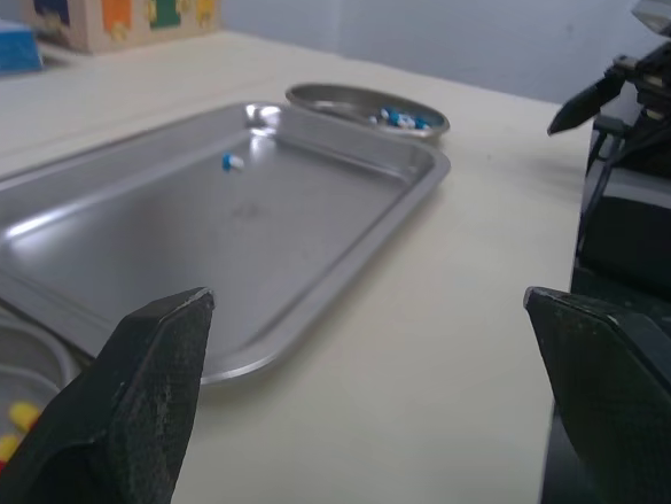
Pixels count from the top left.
Let me know the depth of the spot at (653, 372). Measure in millimetres.
Answer:
Approx. 64 millimeters.
Report the depth value at the spot at (446, 191). Measure in millimetres.
Answer:
Approx. 364 millimeters.
Estimate depth: the spot at (369, 304). Measure in millimetres.
Answer:
Approx. 235 millimeters.
how much further is the spot at (88, 63) than the spot at (321, 233) from the cam
Measure in millimetres.
Answer:
Approx. 262 millimeters.
Which one is deeper in the image, the spot at (324, 349) or the spot at (234, 147)?
Answer:
The spot at (234, 147).
